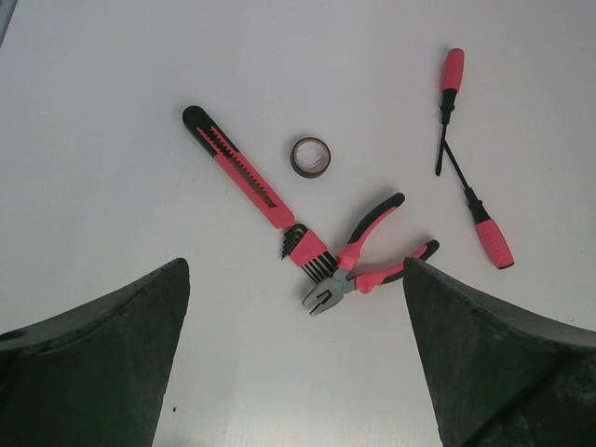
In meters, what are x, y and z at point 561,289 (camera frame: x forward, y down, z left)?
(0.414, 0.075, -0.301)

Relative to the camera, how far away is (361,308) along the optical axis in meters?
0.371

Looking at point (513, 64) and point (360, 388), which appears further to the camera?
point (513, 64)

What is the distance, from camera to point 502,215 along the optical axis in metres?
0.421

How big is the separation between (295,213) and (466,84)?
278 millimetres

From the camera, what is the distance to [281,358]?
1.139 ft

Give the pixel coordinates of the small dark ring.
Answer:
(310, 156)

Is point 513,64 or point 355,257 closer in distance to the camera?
point 355,257

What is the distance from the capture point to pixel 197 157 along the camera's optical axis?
0.372 meters

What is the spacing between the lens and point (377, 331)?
1.208 ft

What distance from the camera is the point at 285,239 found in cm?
37.0

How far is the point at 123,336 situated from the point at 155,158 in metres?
0.303

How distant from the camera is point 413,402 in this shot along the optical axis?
0.360 metres

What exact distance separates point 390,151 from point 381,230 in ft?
0.306

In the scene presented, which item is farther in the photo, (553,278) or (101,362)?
(553,278)

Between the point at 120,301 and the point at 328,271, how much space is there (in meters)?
0.281

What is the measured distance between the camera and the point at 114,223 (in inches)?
13.59

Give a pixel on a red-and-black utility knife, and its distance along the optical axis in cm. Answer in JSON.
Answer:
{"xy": [237, 168], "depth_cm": 36.3}

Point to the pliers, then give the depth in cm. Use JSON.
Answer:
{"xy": [348, 259], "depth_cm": 35.7}

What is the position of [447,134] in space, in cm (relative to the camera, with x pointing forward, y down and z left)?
(43.0, -10.7, -17.5)
